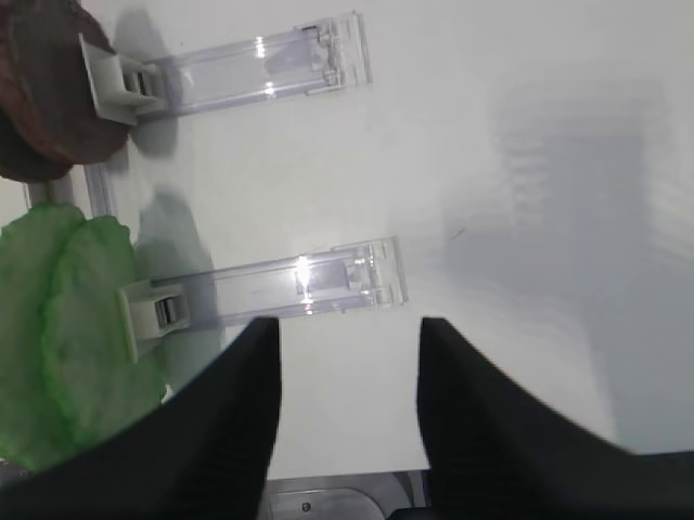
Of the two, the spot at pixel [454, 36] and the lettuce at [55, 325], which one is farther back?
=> the spot at pixel [454, 36]
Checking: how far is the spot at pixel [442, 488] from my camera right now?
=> 10.0 cm
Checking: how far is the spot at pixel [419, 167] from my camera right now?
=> 29.4 cm
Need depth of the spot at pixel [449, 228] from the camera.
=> 29.4 cm
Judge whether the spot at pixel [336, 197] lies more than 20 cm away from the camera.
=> yep
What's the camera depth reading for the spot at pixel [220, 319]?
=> 31.9 cm
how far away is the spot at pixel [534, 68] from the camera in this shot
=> 28.0 cm
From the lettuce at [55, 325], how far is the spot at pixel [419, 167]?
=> 19.2 cm
